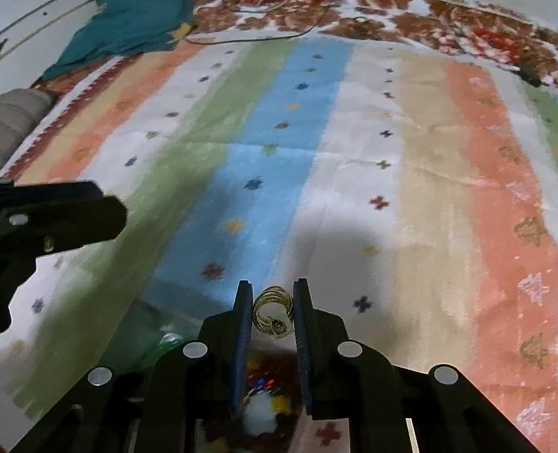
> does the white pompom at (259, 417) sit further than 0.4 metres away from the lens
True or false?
false
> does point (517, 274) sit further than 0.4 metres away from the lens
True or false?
false
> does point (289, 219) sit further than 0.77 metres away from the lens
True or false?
false
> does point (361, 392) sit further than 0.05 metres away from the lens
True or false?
true
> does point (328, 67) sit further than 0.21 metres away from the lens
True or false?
true
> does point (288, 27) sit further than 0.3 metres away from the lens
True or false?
true
